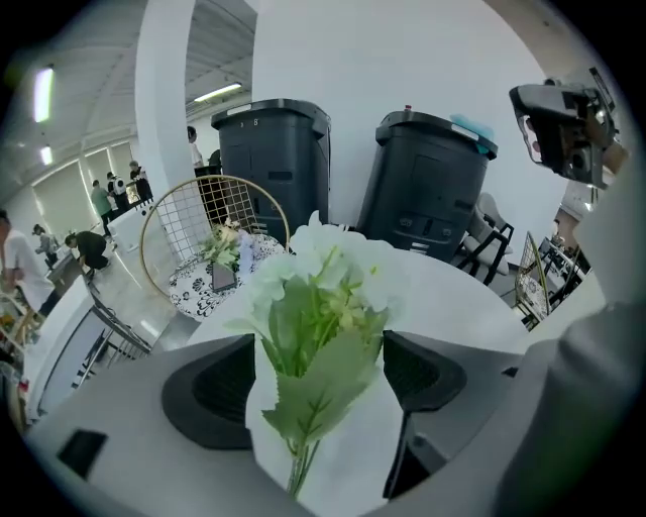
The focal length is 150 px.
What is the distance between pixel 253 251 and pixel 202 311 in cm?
24.1

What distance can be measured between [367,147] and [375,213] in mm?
852

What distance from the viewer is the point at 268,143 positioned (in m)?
0.551

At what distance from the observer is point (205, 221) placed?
0.888m

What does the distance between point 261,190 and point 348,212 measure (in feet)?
3.566

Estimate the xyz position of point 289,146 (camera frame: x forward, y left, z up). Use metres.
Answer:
(0.562, 0.144, 0.491)

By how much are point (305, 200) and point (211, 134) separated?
3194 millimetres

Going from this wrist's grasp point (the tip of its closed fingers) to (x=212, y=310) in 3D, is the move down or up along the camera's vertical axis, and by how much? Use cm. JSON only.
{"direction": "down", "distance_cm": 7.9}

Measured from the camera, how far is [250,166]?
622mm

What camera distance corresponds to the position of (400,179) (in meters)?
0.592

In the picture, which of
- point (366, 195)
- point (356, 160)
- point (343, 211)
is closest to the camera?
point (366, 195)

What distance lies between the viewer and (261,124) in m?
0.500

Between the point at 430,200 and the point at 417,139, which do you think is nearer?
the point at 417,139

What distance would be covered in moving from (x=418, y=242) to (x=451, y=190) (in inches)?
11.82

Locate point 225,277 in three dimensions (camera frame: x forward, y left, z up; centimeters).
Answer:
(44.2, 31.2, -5.3)

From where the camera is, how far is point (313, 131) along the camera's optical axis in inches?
22.34

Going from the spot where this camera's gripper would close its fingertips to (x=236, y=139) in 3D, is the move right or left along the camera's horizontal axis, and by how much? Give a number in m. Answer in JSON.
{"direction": "left", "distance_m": 0.414}

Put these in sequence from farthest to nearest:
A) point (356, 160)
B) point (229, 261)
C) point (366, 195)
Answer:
point (356, 160) → point (366, 195) → point (229, 261)

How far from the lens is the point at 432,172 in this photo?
513 mm

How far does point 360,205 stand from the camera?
4.747 ft

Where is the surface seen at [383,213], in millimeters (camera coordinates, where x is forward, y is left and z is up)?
(714, -300, 235)

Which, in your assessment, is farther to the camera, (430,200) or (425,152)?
(430,200)

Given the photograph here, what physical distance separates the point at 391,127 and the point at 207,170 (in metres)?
1.204

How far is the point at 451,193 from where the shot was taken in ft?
1.756

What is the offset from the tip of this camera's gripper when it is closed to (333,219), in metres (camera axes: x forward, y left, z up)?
(1.496, -0.109, 0.495)

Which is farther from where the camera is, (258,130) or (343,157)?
(343,157)

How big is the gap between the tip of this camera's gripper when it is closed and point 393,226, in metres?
0.727
